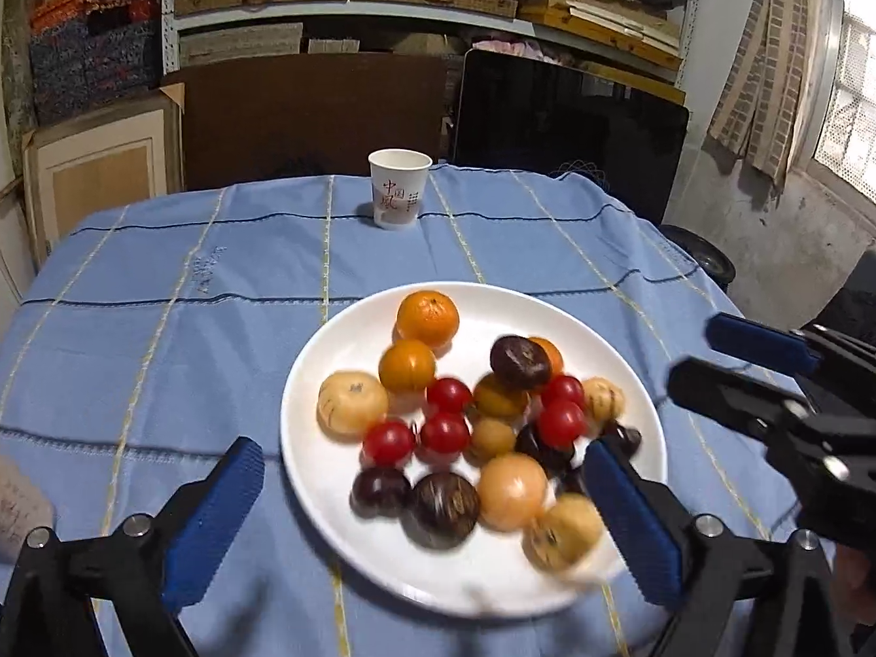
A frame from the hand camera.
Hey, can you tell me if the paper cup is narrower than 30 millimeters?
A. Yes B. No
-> B
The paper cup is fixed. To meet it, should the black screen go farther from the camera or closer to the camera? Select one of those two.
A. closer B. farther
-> A
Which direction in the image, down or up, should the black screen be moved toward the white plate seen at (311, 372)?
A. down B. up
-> A
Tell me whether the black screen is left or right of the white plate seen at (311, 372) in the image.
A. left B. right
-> B
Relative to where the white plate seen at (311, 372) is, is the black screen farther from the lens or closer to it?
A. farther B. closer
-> A
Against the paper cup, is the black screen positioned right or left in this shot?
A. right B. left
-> A
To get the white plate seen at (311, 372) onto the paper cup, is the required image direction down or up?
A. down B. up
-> B
